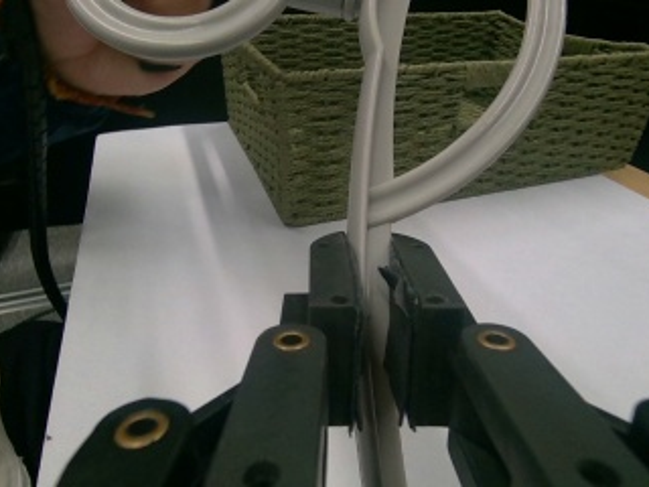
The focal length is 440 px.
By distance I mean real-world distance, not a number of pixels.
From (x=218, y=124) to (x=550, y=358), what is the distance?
17.53 inches

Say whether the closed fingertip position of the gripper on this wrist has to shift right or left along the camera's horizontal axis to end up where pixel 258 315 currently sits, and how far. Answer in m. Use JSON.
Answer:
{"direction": "left", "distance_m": 0.051}

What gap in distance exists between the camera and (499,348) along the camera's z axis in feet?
0.222

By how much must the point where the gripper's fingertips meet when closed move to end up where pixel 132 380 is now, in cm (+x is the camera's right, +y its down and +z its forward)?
(-11.2, 6.6, 12.2)

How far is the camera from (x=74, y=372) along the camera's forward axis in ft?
0.781

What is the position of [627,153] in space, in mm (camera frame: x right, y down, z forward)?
(313, -93, 450)

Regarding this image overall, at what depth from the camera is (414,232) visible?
35.8 cm

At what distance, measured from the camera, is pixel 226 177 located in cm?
43.0

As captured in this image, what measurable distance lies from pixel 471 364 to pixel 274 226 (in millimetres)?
304

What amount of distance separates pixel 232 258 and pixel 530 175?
292mm

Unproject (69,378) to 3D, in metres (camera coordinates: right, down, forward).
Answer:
(-0.136, 0.072, 0.235)

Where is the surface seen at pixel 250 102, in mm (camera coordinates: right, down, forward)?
(-72, -137, 428)

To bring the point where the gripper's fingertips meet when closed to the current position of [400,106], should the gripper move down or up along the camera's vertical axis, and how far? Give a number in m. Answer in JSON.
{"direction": "up", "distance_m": 0.112}

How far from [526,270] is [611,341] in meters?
0.073

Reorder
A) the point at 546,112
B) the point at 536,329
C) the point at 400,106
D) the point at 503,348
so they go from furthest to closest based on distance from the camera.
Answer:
the point at 546,112 → the point at 400,106 → the point at 536,329 → the point at 503,348

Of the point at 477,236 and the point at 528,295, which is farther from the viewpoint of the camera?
the point at 477,236

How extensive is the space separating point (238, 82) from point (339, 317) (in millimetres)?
442

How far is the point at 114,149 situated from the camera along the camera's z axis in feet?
1.581

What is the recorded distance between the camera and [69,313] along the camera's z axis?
0.903ft

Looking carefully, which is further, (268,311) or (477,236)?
(477,236)

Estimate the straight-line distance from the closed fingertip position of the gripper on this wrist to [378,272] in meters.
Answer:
0.023

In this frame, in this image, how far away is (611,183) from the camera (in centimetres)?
43.9

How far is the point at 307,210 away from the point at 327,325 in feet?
0.934

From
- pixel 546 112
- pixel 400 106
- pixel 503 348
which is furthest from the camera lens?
pixel 546 112

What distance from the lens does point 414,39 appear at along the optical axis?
58.2cm

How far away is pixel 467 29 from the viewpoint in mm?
597

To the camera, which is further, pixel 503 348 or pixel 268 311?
pixel 268 311
